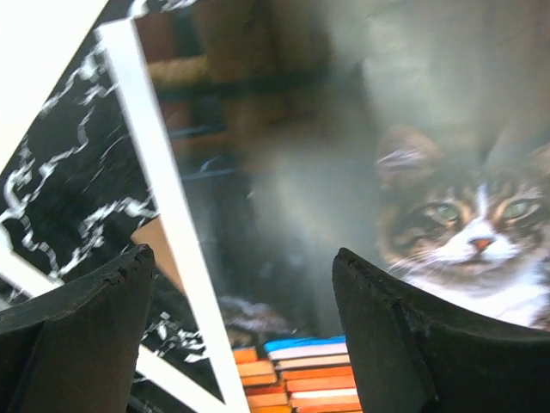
[request] What's the range from the camera to the point at (498, 90)? Round it.
[reply] Somewhere near 18 centimeters.
[request] If I'm looking through this camera, how far away is the point at (253, 52)? Round it.
[reply] That's 18 centimeters.
[request] Need depth of the point at (449, 66) from the camera. Round it.
[reply] It's 17 centimeters away.
[request] Depth difference? the point at (241, 300) vs. the point at (510, 226). Round it.
[reply] About 4 centimeters further away.
